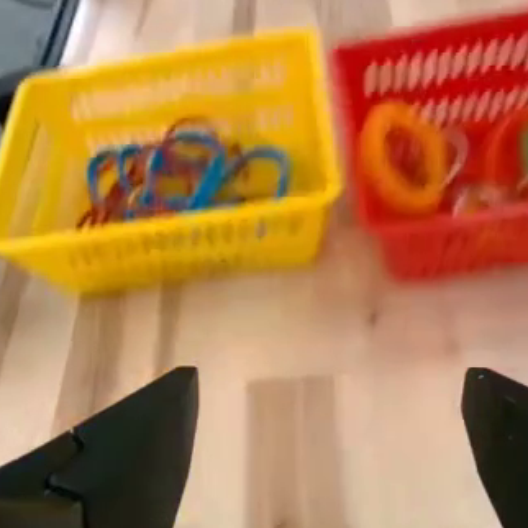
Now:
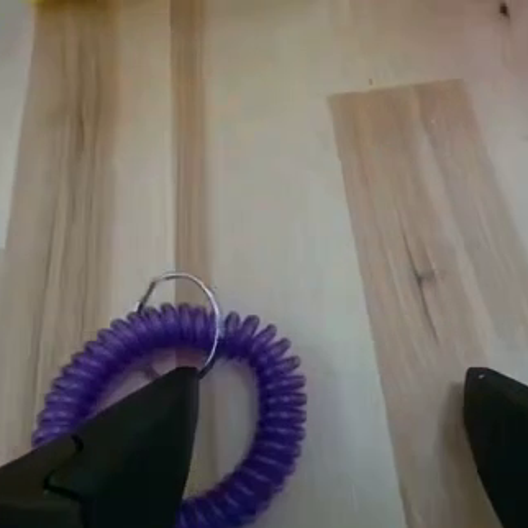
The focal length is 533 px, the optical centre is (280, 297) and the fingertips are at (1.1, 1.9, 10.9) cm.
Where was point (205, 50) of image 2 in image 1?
[179, 332]
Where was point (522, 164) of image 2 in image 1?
[359, 448]
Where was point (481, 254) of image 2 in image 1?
[318, 513]
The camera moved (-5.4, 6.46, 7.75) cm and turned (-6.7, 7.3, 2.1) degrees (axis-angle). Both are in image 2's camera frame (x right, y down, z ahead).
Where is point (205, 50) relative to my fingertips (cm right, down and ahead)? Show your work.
Match in image 1: (179, 332)
Lens distortion: small
With the camera's turn undone = (179, 332) rotated by (6.7, -7.3, -2.1) degrees = (107, 275)
Parallax in y = 275 - 50 = 225 px
Pixels from centre = 275 - 297 = -22 px
Depth = (focal length × move down - pixels from centre × move ahead) / parallax = (533 × 6.46 - (-22) × 7.75) / 225 = (3443.18 - (-170.5)) / 225 = 3613.68 / 225 = 16.1 cm
Right of the camera = (x - centre x) × depth / focal length = (205 - 280) × 16.1 / 533 = -2.3 cm
Down from the camera = (y - centre y) × depth / focal length = (50 - 297) × 16.1 / 533 = -7.5 cm
Offset = (right, down, depth) - fingertips = (-2.3, -7.5, 16.1) - (1.1, 1.9, 10.9) = (-3.4, -9.4, 5.2) cm
Would closing now pinch that exact spot? no
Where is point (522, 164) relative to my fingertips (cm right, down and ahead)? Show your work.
Match in image 1: (359, 448)
Lens distortion: small
With the camera's turn undone = (359, 448) rotated by (6.7, -7.3, -2.1) degrees = (293, 380)
Parallax in x = 293 - 522 = -229 px
Pixels from centre = 293 - 280 = 13 px
Depth = (focal length × move right - pixels from centre × move ahead) / parallax = (533 × (-5.4) - 13 × 7.75) / (-229) = (-2878.2 - 100.75) / (-229) = -2978.95 / (-229) = 13.0 cm
Right of the camera = (x - centre x) × depth / focal length = (522 - 280) × 13.0 / 533 = 5.9 cm
Down from the camera = (y - centre y) × depth / focal length = (164 - 297) × 13.0 / 533 = -3.2 cm
Offset = (right, down, depth) - fingertips = (5.9, -3.2, 13.0) - (1.1, 1.9, 10.9) = (4.8, -5.1, 2.1) cm
Would closing now pinch that exact spot? no
